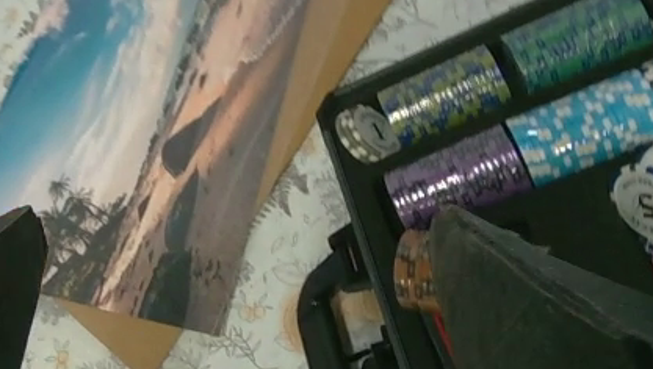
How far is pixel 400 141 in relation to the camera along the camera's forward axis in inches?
15.65

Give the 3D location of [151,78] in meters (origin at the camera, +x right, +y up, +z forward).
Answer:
(-0.149, 0.089, 0.556)

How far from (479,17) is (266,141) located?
0.171 m

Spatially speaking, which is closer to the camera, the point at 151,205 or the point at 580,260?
the point at 580,260

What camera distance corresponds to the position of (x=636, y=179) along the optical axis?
34.0 centimetres

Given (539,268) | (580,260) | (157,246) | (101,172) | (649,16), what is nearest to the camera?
(539,268)

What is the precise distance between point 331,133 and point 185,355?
179 millimetres

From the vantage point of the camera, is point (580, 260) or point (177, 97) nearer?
point (580, 260)

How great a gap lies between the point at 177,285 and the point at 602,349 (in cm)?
41.2

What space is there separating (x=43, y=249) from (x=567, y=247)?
269 millimetres

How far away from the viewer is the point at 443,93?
38.8 centimetres

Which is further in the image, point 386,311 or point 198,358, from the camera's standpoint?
point 198,358

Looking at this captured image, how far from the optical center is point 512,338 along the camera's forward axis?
0.362 feet

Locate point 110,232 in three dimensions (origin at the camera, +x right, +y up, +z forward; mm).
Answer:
(-167, -37, 509)

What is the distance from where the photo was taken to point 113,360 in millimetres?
471

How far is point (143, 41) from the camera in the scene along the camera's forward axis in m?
0.578

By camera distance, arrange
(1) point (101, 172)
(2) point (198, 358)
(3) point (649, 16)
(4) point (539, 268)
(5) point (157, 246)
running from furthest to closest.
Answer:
(1) point (101, 172)
(5) point (157, 246)
(2) point (198, 358)
(3) point (649, 16)
(4) point (539, 268)

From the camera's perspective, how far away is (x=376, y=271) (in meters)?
0.376

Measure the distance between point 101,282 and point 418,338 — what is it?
0.254m

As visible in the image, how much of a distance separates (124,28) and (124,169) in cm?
14.6

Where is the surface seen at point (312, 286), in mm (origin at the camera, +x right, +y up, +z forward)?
(-10, -61, 413)

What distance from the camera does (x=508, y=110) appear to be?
15.04 inches

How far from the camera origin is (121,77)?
0.570 m
